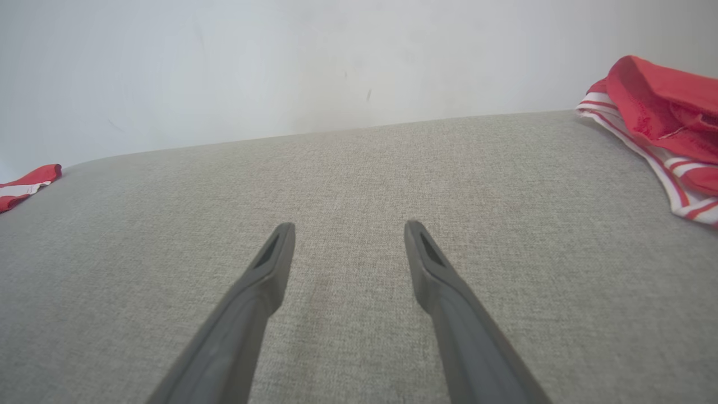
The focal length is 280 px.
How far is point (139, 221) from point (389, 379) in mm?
221

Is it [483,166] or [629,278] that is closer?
[629,278]

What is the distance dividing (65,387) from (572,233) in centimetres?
25.1

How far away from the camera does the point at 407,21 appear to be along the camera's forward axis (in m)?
0.376

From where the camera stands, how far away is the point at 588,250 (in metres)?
0.123

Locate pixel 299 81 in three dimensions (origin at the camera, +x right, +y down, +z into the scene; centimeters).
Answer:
(-10.1, -23.4, 45.1)

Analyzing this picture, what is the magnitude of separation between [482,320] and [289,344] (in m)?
0.080

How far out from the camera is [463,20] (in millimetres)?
363

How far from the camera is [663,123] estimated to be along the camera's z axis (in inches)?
6.64

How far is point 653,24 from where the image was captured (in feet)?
1.052

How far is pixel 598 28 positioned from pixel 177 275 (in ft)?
1.760

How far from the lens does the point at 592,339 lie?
0.095 meters

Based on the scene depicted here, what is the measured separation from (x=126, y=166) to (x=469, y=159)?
0.409 m

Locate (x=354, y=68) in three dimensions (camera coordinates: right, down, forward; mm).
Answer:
(-9, -242, 425)

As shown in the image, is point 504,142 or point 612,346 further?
point 504,142

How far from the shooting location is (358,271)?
0.135m

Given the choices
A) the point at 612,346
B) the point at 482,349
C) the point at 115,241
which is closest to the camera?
the point at 482,349

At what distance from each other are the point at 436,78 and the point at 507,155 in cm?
27.1

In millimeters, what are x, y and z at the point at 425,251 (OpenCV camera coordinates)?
(23, 10, 94)

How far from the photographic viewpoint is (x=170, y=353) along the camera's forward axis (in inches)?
4.66

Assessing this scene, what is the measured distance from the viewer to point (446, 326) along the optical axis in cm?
7.2

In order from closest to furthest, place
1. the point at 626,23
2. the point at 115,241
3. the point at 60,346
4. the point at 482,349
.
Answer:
the point at 482,349
the point at 60,346
the point at 115,241
the point at 626,23

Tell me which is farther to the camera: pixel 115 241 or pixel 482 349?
pixel 115 241
